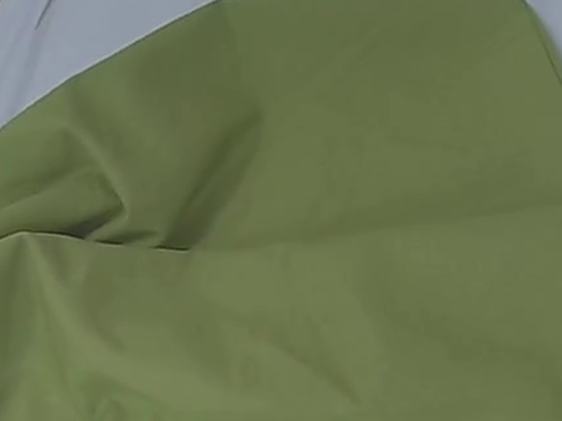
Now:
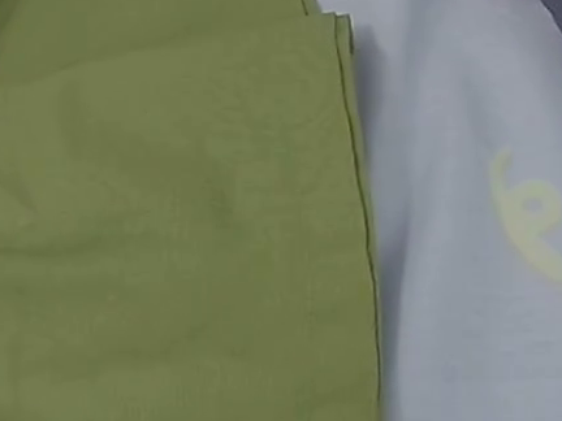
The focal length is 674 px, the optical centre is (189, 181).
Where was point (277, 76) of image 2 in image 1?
out of view
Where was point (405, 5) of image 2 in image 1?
out of view
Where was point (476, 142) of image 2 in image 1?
out of view
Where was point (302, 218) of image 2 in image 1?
out of view
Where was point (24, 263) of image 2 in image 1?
out of view
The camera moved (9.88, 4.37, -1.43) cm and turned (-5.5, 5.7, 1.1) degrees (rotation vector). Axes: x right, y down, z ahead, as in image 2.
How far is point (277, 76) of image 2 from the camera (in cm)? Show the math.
In image 1: out of view, so can't triangulate
Depth by eye: about 24.3 cm
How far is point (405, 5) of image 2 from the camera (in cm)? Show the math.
In image 1: out of view, so can't triangulate
Depth by eye: about 27.0 cm
